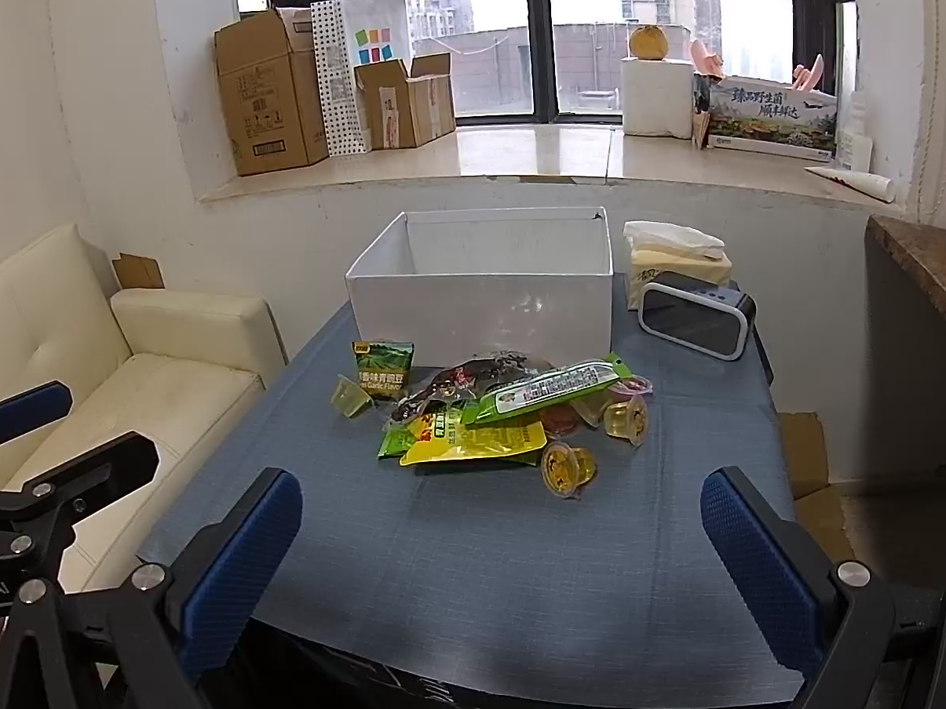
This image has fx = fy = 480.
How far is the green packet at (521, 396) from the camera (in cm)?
42.4
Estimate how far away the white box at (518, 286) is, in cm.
50.5
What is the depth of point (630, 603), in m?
0.298
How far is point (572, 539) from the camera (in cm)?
35.0
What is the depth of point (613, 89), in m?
1.140
